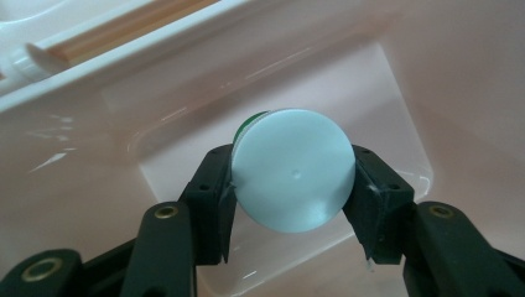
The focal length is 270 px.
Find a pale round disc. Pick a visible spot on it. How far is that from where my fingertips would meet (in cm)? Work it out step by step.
Where the fingertips would meet: at (285, 166), depth ≈ 11.4 cm
Pale round disc: at (292, 155), depth ≈ 8.6 cm
Forward = object depth - fingertip depth = 8.6 - 11.4 = -2.8 cm
Right of the fingertips ≈ 0.0 cm
Down from the fingertips ≈ -0.5 cm
Distance = sqrt(forward^2 + right^2 + down^2) = sqrt((-2.8)^2 + 0.0^2 + (-0.5)^2) = 2.8 cm
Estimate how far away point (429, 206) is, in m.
0.071
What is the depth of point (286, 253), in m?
0.212
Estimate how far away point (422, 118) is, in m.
0.204
